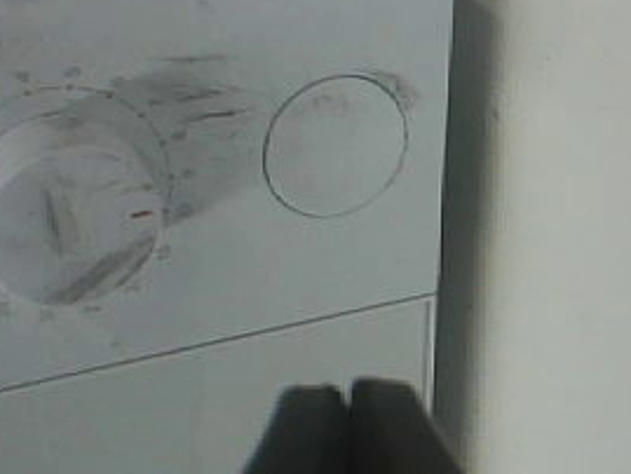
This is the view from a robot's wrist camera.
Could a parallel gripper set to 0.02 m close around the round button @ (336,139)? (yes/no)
No
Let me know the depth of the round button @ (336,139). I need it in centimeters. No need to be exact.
27 cm
